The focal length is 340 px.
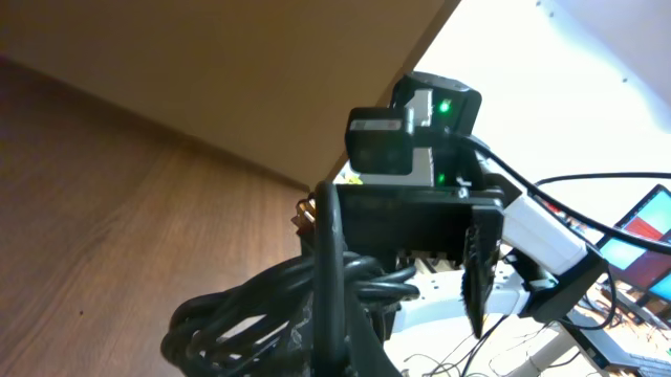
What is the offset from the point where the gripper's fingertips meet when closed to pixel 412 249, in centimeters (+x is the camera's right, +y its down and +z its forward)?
(6.0, 1.3, 16.7)

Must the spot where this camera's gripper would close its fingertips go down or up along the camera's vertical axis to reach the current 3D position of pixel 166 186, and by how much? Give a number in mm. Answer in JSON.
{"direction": "up", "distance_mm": 38}

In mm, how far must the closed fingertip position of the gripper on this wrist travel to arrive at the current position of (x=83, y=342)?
413

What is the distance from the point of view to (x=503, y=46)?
238.5 centimetres

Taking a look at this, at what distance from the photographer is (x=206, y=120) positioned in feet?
2.801

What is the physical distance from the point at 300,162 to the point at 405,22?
1.442 ft

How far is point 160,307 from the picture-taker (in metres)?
0.452

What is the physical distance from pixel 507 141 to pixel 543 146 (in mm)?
340

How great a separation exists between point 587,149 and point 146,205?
11.137 feet

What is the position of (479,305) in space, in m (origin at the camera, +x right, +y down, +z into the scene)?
(0.080, 0.065, 0.188)

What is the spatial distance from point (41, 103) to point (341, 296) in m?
0.840

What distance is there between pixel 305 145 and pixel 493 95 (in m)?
2.147

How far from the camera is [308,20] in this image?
770 millimetres

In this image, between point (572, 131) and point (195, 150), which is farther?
point (572, 131)

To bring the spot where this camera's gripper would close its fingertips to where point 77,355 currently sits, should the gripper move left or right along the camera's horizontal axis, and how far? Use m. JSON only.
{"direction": "left", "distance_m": 0.275}

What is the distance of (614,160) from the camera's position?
2.961 m

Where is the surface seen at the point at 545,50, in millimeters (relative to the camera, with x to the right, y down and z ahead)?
(1514, -1002, 2435)

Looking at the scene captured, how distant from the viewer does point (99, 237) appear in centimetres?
48.9

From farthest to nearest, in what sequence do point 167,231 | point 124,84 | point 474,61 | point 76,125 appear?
point 474,61, point 124,84, point 76,125, point 167,231

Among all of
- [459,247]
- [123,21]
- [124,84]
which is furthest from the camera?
[124,84]

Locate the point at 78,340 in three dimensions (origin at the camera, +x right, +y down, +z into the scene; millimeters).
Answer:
(-283, 167, 370)

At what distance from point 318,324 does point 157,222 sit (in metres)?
0.580

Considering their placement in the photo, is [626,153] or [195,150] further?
[626,153]

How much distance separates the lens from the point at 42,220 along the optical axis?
463 millimetres

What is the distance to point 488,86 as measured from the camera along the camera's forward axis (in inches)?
99.00

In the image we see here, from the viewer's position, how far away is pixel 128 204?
567mm

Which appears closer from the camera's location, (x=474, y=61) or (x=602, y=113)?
(x=474, y=61)
